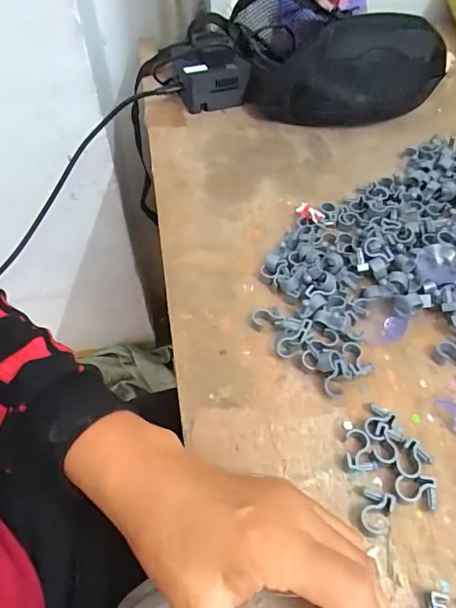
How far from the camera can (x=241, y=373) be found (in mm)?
321

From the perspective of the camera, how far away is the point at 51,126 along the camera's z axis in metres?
0.59

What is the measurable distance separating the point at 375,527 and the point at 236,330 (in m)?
0.16

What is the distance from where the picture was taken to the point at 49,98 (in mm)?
560

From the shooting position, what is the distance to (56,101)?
565 mm

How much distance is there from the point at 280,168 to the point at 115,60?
384mm

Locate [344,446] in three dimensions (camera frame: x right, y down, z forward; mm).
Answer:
(75, 92, 289)

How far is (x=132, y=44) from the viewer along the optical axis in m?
0.65

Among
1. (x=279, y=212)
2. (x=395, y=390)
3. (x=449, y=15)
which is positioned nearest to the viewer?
(x=395, y=390)

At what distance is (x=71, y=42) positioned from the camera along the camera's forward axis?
1.687ft

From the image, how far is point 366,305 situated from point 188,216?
0.596ft

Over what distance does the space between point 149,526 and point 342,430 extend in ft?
0.46

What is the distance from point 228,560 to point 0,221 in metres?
0.65

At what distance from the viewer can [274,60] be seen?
51.6 centimetres

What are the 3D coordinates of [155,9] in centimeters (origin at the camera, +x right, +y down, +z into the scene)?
(-9.5, -38.8, 59.2)

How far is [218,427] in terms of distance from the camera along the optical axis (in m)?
0.30

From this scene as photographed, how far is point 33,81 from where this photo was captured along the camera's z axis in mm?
538

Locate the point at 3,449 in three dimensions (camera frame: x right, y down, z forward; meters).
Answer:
(-0.129, 0.084, 0.262)

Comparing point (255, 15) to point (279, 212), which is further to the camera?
point (255, 15)

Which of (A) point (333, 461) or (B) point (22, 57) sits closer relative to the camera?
(A) point (333, 461)

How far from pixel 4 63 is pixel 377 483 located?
57.3cm

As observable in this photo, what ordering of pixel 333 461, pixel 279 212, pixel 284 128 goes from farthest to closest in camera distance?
1. pixel 284 128
2. pixel 279 212
3. pixel 333 461

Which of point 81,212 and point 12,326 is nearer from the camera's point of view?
point 12,326
